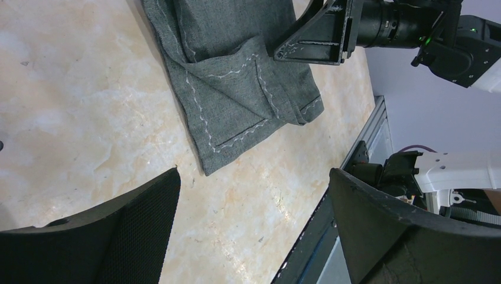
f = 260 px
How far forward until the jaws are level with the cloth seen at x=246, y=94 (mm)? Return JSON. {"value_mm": 177}
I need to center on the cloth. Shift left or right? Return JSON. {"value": "left"}
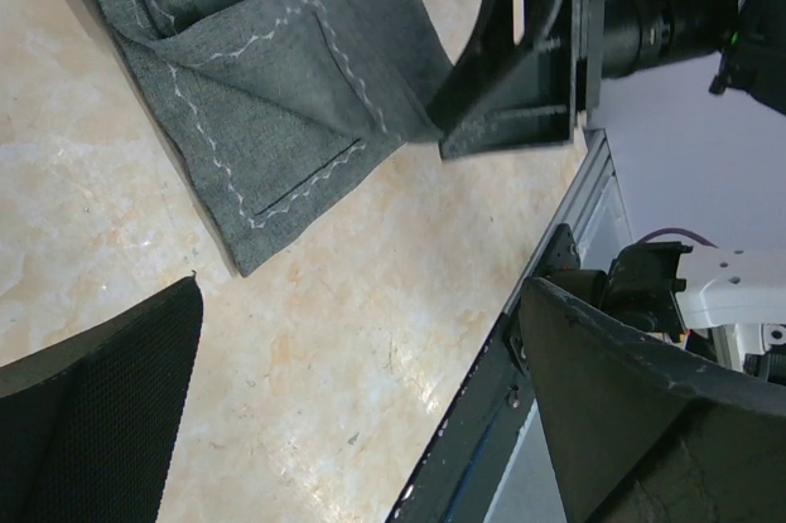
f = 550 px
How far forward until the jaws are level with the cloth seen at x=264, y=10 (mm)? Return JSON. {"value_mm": 198}
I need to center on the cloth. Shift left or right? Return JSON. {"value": "left"}
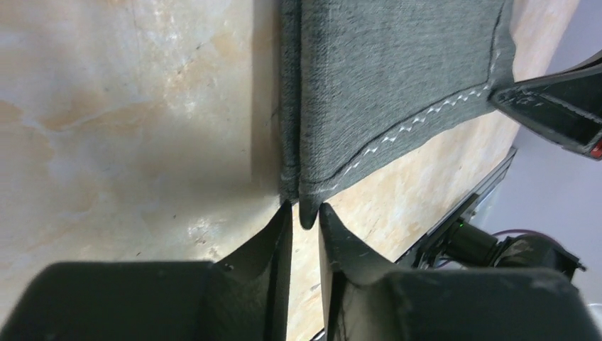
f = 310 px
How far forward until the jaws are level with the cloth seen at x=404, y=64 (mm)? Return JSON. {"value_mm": 76}
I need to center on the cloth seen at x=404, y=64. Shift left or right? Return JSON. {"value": "right"}
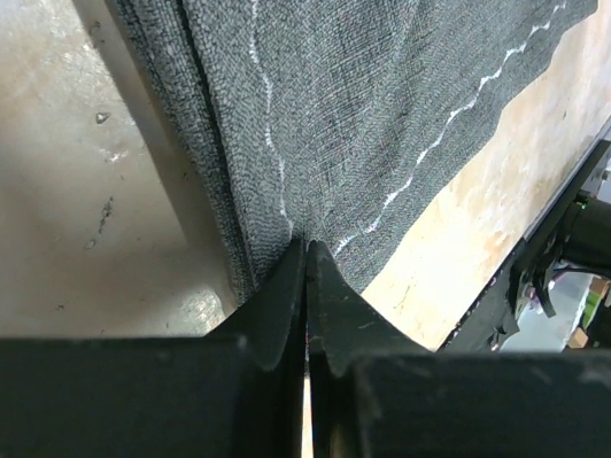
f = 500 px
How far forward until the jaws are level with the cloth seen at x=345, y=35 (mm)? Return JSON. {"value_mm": 30}
